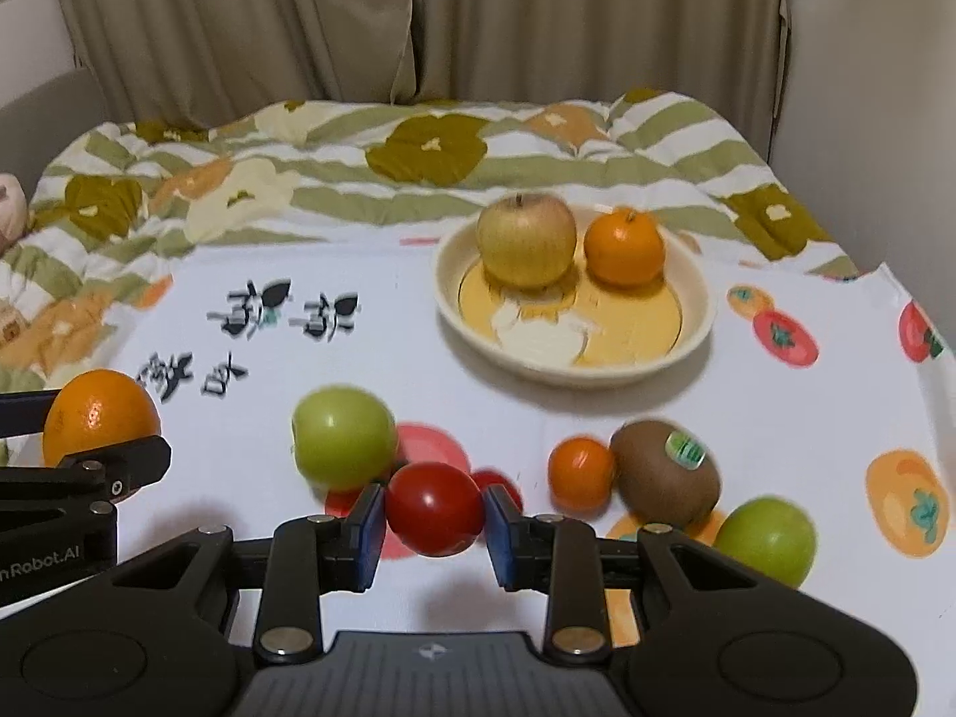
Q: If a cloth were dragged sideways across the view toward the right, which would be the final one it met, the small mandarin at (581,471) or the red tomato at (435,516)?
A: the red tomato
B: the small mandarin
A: B
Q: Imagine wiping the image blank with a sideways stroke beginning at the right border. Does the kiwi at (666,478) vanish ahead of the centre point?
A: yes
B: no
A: A
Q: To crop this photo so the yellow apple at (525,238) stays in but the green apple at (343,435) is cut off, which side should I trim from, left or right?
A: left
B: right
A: A
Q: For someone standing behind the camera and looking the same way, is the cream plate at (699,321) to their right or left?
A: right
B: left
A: A
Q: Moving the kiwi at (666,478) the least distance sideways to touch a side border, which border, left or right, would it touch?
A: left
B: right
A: B
